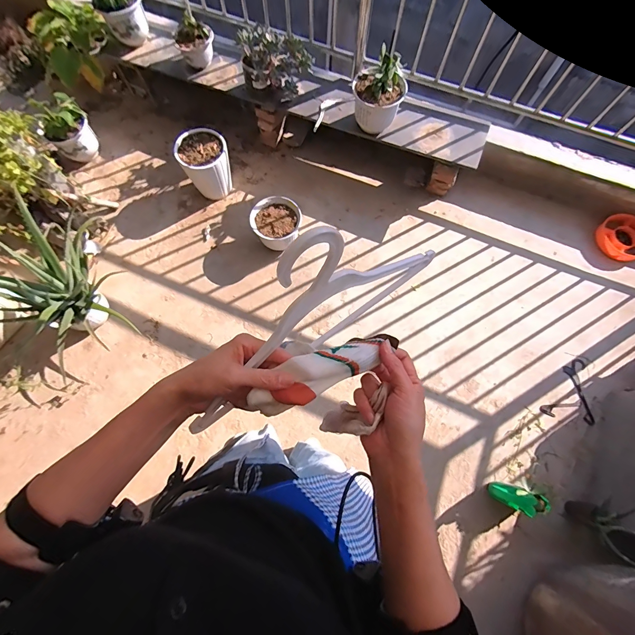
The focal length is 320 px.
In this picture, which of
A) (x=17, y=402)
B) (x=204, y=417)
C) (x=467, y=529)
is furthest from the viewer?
(x=17, y=402)

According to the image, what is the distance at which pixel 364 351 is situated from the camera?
0.36 metres

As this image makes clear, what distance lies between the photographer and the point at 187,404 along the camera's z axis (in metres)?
0.34

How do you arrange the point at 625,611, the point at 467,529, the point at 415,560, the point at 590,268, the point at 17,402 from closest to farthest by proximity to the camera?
the point at 415,560 → the point at 625,611 → the point at 467,529 → the point at 17,402 → the point at 590,268

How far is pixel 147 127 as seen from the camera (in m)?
1.88

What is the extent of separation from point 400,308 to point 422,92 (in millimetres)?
1073

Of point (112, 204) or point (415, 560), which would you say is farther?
point (112, 204)

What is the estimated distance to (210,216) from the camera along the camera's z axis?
171.9 cm

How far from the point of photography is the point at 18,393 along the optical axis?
144.2 cm

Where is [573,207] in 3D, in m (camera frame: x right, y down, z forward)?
(1.374, -0.590, 1.707)

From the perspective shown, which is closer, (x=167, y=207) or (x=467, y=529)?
(x=467, y=529)

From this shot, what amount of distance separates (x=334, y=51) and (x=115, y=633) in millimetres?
2106

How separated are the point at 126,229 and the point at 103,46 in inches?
42.91

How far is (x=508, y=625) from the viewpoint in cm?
108.7

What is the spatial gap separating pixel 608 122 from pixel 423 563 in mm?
1947

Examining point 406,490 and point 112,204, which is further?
point 112,204

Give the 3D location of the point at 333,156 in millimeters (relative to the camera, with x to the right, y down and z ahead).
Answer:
(90, -902, 1780)

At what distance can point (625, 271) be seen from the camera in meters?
1.60

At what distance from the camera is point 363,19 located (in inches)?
56.42

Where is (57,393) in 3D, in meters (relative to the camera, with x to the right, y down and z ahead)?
(-1.170, 0.341, 1.432)

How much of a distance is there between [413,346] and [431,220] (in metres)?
0.70

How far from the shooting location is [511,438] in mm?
1350

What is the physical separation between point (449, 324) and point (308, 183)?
1063 millimetres
